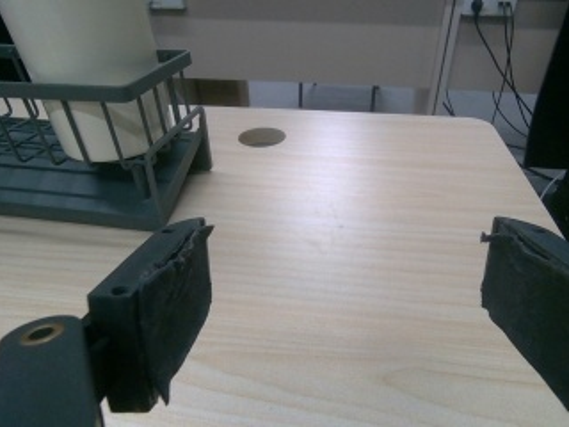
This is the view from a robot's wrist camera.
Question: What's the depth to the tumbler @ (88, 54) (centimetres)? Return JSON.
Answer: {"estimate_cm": 23.3}

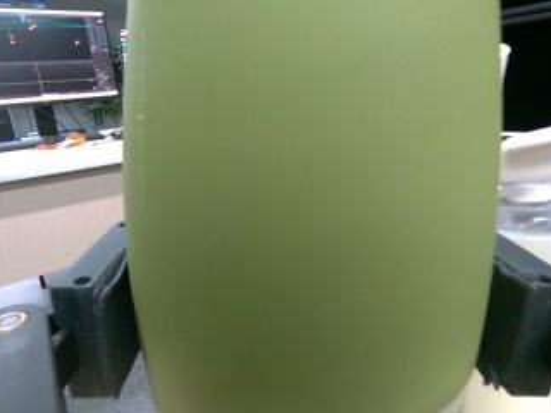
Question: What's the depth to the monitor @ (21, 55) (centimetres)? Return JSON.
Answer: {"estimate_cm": 139.2}

